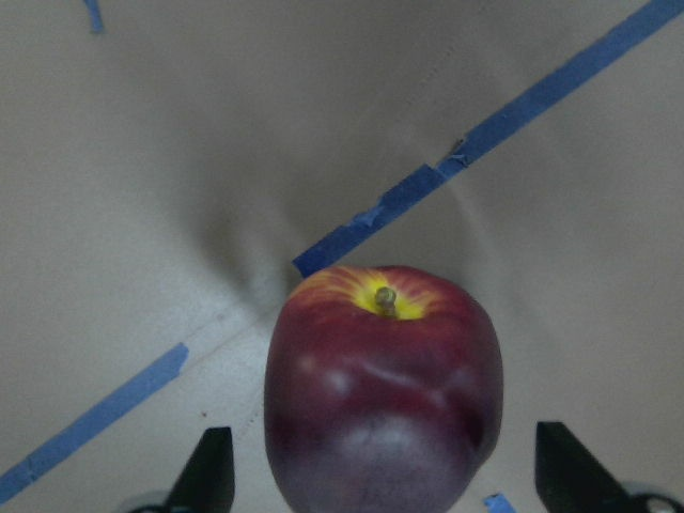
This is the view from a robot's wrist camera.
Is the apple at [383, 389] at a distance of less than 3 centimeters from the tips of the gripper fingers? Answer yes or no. No
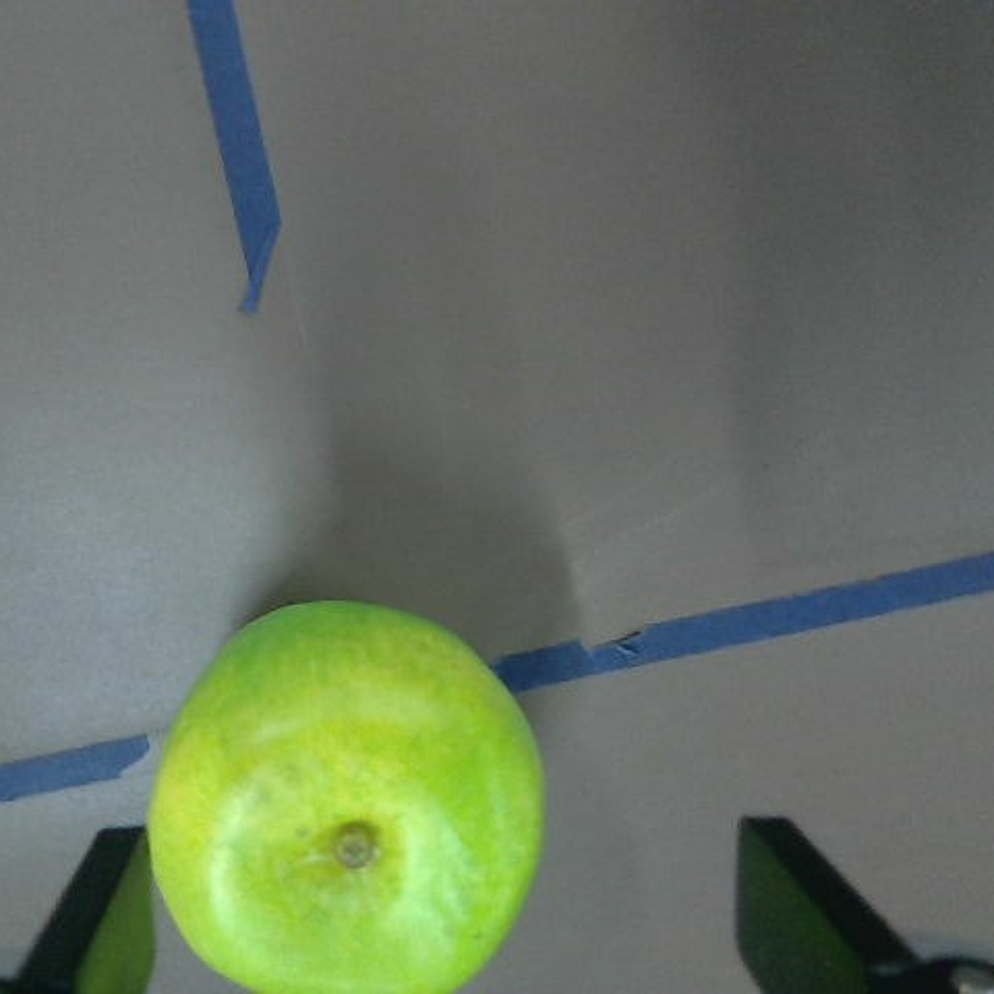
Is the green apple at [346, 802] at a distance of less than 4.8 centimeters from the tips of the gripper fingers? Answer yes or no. Yes
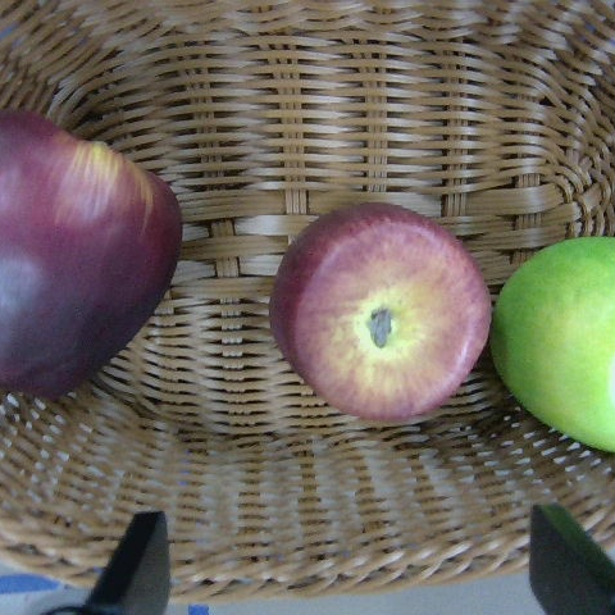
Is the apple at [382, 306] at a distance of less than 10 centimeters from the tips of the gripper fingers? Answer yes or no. Yes
